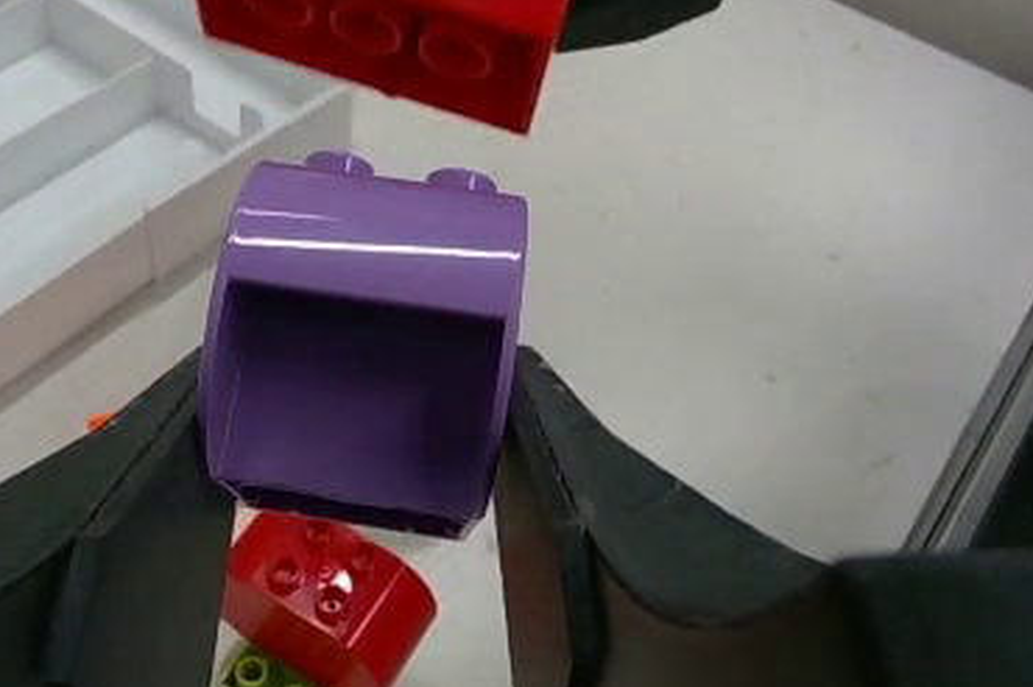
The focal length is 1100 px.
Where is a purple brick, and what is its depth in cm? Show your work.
Location: (358, 344)
Edge pixels: (211, 317), (512, 361)
Size in the image = √((512 - 211)² + (361 - 317)²) = 304 px
Actual size ≈ 3.4 cm
Depth = focal length × actual size / size in the image = 1100 × 3.4 / 304 = 12.3 cm
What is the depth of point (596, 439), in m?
0.106
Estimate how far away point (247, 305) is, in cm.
12.9
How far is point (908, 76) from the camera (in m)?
0.630
